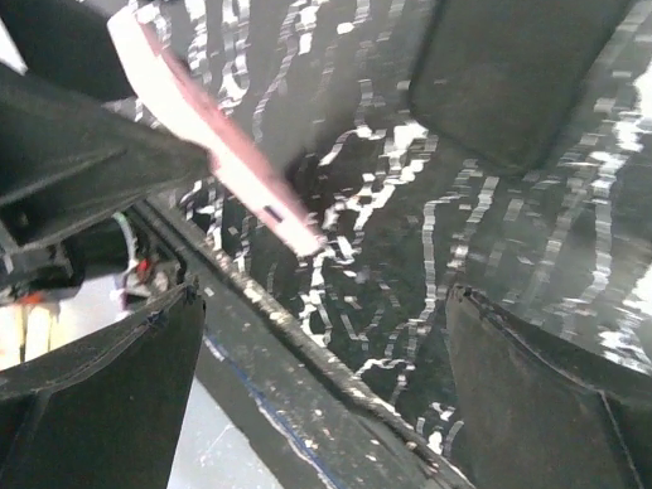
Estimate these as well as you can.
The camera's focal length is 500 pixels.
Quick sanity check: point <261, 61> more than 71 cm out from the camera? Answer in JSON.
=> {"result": false}
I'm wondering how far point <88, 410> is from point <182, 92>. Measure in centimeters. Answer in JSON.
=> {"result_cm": 14.3}
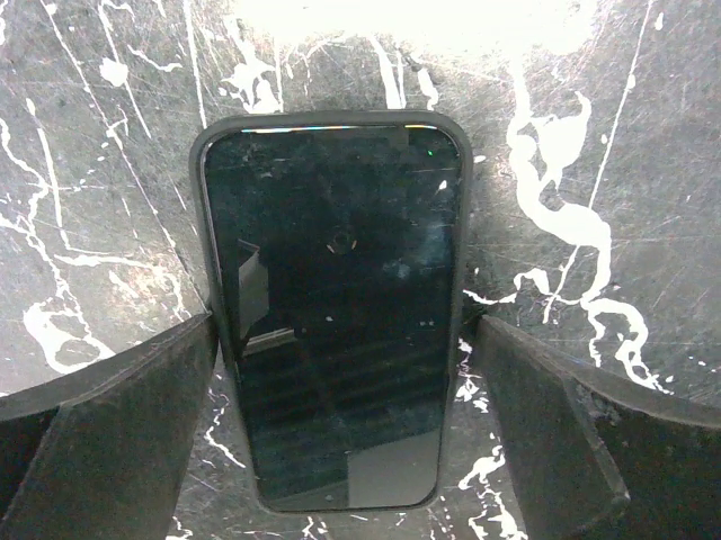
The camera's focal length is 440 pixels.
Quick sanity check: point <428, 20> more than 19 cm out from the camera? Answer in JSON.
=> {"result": false}
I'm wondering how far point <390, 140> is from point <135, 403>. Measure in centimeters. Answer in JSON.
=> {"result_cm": 8.7}
